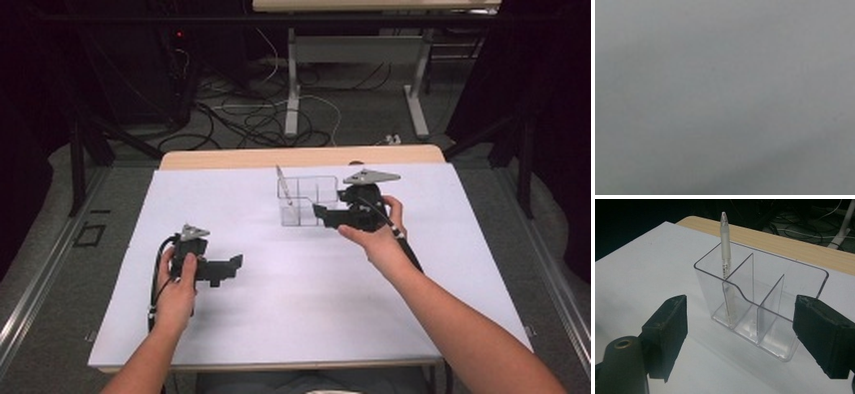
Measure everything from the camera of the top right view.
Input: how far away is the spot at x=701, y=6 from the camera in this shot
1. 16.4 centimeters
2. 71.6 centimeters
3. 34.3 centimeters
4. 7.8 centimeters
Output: 1.
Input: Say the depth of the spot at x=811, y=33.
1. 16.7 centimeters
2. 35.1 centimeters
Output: 1.
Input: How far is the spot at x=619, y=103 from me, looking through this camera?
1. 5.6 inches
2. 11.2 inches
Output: 1.
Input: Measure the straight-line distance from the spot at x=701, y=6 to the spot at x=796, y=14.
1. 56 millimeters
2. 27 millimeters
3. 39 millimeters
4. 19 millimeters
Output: 3.
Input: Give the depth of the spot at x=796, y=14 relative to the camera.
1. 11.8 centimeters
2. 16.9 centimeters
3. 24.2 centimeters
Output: 2.
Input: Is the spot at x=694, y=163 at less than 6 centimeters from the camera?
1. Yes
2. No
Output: 2.
